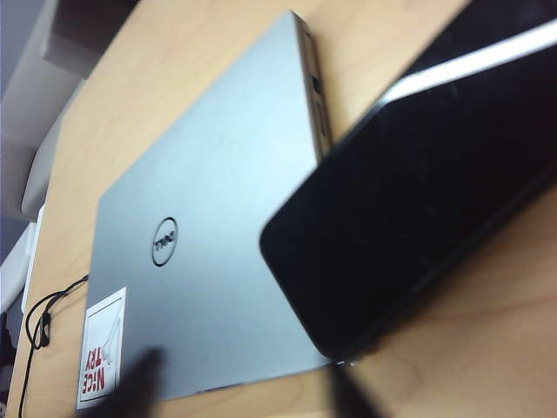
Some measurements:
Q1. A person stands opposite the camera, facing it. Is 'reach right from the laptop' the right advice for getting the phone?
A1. no

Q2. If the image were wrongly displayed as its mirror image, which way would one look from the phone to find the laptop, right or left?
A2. right

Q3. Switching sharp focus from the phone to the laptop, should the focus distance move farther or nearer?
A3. farther

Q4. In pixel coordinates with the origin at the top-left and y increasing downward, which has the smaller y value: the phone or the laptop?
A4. the phone

